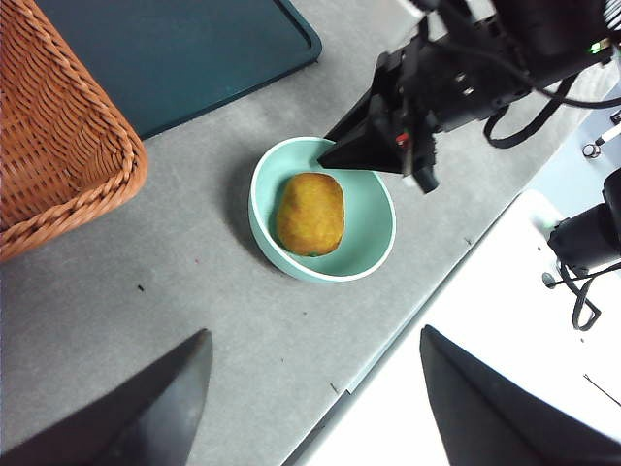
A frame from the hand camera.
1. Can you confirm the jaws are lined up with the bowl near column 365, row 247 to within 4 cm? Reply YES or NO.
NO.
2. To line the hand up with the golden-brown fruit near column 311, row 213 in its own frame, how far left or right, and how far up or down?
Move the gripper 0.5 cm to the left and 3.2 cm down.
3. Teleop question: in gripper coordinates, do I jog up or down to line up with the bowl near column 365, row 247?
For pointing at the bowl near column 365, row 247, the required vertical shift in the tool frame is down.
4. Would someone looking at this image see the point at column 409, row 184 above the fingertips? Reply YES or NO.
YES.
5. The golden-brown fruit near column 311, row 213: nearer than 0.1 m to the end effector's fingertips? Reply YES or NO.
NO.
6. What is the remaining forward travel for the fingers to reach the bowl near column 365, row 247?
22.8 cm more.
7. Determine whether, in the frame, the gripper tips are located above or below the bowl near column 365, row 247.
The gripper tips appear below the bowl near column 365, row 247 in the frame.
